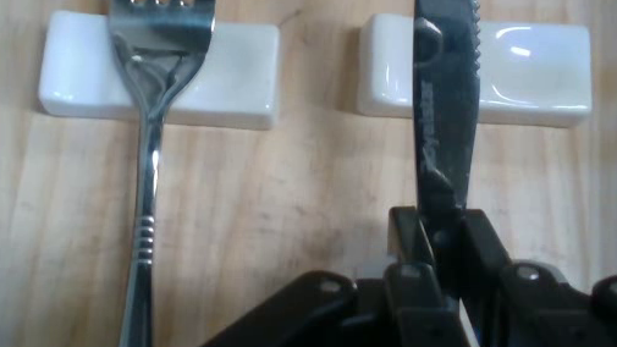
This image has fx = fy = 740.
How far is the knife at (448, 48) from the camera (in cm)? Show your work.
True size ≈ 1.4 cm
Edge pixels: (413, 48), (475, 48)
Size in pixels = 475 - 413 = 62 px
Distance from the camera = focal length · true size / size in pixels = 740 · 1.4 / 62 = 16.7 cm
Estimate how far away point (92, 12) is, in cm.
25.4
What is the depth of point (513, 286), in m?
0.135
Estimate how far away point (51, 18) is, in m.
0.235
